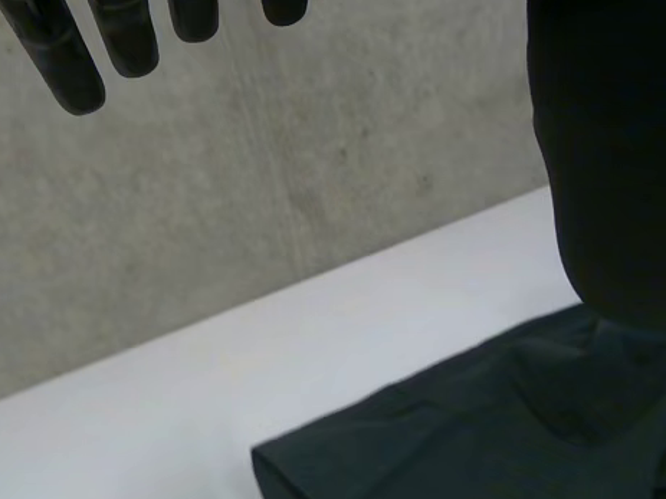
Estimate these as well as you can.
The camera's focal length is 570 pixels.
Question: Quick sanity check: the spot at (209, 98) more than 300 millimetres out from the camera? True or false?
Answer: true

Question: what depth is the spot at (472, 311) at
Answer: 638 millimetres

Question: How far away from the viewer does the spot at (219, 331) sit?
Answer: 699 millimetres

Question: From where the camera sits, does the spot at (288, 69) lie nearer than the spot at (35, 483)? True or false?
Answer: false

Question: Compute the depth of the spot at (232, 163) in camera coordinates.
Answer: 704 millimetres

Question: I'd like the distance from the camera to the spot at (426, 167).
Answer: 815 millimetres

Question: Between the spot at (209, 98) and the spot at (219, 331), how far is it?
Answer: 286 millimetres

